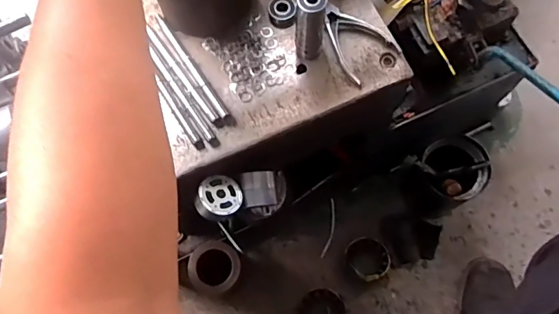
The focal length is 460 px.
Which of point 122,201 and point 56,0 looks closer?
point 122,201

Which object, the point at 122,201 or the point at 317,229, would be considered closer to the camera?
the point at 122,201

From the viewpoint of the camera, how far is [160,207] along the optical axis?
26.6 centimetres

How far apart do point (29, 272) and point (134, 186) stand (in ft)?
0.204

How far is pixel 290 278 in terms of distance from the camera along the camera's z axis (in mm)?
895

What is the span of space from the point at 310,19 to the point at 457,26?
10.83 inches

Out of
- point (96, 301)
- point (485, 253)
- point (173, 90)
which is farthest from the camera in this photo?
point (485, 253)

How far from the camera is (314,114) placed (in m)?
0.536

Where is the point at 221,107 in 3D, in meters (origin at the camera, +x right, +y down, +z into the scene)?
(-0.065, -0.056, 0.528)

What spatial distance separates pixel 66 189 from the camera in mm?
226

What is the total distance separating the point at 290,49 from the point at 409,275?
0.543m

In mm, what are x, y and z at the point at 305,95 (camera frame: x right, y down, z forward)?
(31, -72, 543)

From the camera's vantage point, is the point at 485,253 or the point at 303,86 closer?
the point at 303,86

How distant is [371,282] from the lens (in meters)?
0.888

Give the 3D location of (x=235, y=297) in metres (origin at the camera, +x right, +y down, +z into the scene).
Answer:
(-0.084, 0.270, 0.888)

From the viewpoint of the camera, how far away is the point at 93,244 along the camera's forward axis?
22.1cm

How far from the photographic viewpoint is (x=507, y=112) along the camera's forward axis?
0.985m

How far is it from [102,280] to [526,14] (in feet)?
3.740

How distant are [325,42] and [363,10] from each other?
6.8 centimetres

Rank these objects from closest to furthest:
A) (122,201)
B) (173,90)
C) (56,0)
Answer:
1. (122,201)
2. (56,0)
3. (173,90)

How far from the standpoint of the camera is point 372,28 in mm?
559

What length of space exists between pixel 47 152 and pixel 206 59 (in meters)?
0.341

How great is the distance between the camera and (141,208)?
24.7cm
